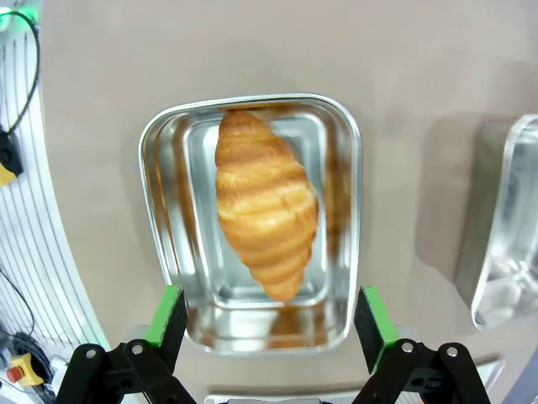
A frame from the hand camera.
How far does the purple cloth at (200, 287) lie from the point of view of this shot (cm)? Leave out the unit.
Not in frame
Locate any container and estimate the distance from the camera (cm).
(151, 209), 17.7 cm
Is there a croissant in this image? Reply YES or NO.
YES
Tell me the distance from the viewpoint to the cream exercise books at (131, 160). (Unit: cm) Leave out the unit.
Cream exercise books not visible
